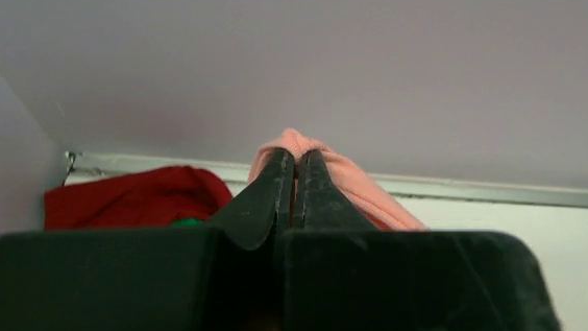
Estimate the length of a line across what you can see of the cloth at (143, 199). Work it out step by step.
Real size ~ 25.1 cm
Edge pixels: (45, 214), (227, 187)
Apparent size = sqrt((227 - 45)**2 + (214 - 187)**2) = 184 px
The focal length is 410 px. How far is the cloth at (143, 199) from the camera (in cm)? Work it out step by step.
Distance = focal length * real size / apparent size = 410 * 25.1 / 184 = 55.9 cm
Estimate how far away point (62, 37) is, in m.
0.428
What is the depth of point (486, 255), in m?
0.033
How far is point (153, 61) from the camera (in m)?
0.458
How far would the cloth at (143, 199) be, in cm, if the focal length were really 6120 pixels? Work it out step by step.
Distance = focal length * real size / apparent size = 6120 * 25.1 / 184 = 834.8 cm
